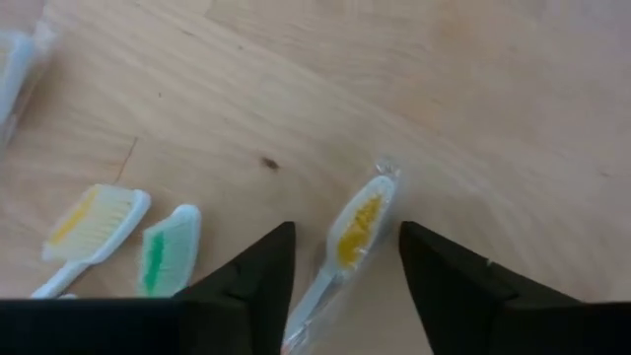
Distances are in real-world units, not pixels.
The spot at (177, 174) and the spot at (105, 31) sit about 5 centimeters from each other.
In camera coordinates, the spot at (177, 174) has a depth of 11 centimeters.
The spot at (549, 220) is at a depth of 11 centimeters.
